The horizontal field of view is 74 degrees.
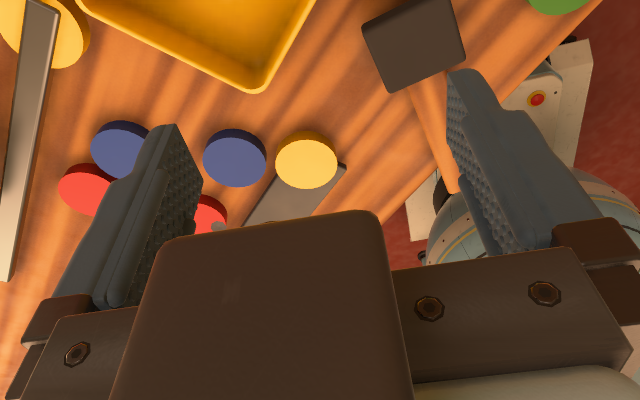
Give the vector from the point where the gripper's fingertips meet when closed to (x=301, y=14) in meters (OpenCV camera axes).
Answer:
(-0.009, -0.083, 0.092)

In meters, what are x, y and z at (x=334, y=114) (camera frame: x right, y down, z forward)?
(0.012, -0.068, 0.339)

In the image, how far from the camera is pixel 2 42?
11.53 inches

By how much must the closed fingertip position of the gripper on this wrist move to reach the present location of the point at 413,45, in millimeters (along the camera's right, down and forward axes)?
(62, -74, 118)

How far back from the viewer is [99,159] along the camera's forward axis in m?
0.346

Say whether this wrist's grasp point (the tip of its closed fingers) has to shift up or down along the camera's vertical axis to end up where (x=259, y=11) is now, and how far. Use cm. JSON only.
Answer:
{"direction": "up", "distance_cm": 9.8}

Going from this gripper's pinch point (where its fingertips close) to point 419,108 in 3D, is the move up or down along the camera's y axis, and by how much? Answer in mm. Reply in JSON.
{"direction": "up", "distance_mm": 44}

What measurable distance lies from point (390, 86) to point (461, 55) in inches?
1.94

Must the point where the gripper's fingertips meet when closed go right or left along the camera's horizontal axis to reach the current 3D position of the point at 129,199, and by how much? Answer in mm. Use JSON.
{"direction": "left", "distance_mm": 52}

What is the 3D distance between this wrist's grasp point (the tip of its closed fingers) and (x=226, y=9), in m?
0.167

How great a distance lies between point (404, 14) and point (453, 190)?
0.173m

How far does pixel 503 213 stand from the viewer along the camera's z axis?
9.7 cm

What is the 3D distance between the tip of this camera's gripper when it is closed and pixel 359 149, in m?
0.210

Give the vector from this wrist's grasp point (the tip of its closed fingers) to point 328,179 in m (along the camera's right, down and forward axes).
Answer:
(0.009, 0.008, 0.211)

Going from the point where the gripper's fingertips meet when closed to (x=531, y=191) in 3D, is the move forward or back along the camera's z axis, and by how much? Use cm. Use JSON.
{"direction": "back", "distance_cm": 6.1}

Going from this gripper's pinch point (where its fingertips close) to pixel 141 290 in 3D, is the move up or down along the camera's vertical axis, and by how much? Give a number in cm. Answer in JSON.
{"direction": "down", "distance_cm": 4.9}

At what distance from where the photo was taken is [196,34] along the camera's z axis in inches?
11.25

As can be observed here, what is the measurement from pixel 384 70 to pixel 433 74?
3.4 centimetres

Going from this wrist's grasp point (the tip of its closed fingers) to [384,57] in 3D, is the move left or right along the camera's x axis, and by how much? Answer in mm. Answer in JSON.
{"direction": "right", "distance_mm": 44}

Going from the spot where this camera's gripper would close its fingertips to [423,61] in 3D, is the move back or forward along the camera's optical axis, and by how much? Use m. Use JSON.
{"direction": "forward", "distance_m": 0.125}
